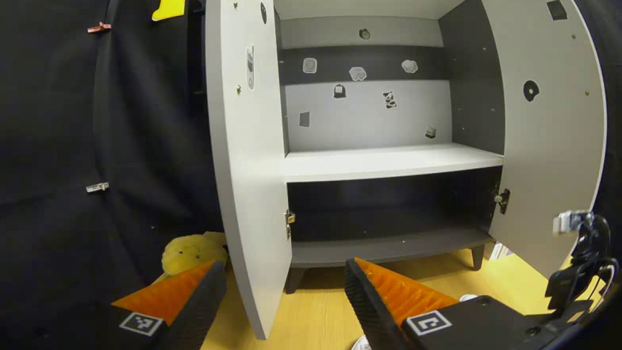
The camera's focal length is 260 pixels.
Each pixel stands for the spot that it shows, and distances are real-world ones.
| line length the point at (x=269, y=151) to the point at (x=230, y=192) | 14.3 centimeters. |
| distant one of the point at (x=386, y=221), the point at (x=181, y=193) | The point at (x=181, y=193). |
| straight-line distance the point at (x=181, y=193) to the point at (x=386, y=221) | 74.9 centimeters. |
| the point at (x=263, y=265) ↔ the point at (x=98, y=14) distance | 123.8 centimeters. |
| the point at (x=98, y=14) depth estimate | 56.5 centimeters. |
| viewer distance to the point at (x=230, y=192) | 20.7 centimeters. |
